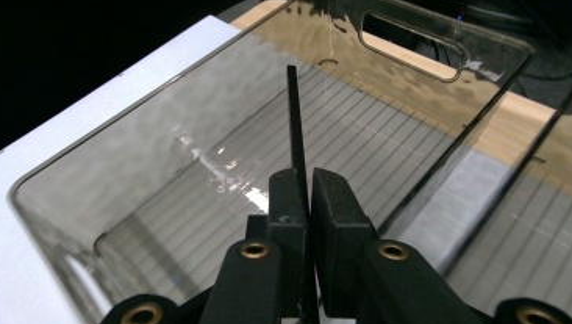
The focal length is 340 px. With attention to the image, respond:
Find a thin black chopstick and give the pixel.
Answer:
(294, 115)

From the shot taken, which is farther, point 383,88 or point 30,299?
point 383,88

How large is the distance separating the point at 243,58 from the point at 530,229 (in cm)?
21.8

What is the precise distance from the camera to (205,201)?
0.790ft

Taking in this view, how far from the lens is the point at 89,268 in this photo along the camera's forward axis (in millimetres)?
183

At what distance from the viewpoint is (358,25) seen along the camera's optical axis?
10.82 inches

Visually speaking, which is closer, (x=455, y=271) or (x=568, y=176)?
(x=455, y=271)

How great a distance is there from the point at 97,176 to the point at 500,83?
0.261 metres

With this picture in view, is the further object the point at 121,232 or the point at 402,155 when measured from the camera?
the point at 402,155

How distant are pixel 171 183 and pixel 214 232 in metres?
0.055

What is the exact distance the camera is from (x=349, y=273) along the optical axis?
0.248 feet

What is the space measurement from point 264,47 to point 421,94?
5.00 inches

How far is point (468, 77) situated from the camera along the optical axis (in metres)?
0.238

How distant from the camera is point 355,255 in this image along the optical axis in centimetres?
7.5

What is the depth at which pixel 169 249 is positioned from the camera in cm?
22.2

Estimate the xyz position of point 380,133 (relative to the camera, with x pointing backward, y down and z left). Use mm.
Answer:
(-265, -21, -72)

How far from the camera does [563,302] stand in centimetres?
18.9

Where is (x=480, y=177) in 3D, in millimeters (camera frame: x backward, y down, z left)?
(-237, 11, -132)
